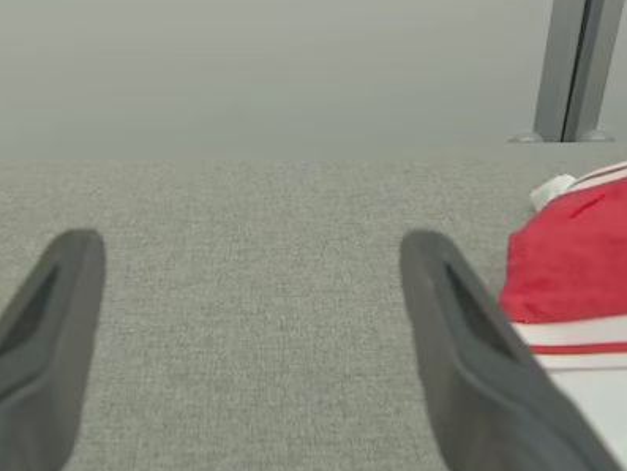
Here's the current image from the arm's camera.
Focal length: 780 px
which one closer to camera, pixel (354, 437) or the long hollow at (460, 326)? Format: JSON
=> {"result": "long hollow at (460, 326)"}
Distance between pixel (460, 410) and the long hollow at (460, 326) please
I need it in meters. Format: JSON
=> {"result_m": 0.009}
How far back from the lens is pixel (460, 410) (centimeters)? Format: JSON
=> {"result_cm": 8.5}
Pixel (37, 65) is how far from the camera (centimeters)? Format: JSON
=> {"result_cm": 71.6}
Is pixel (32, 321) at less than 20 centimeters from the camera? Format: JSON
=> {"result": true}
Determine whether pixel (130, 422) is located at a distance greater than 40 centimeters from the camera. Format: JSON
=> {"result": false}
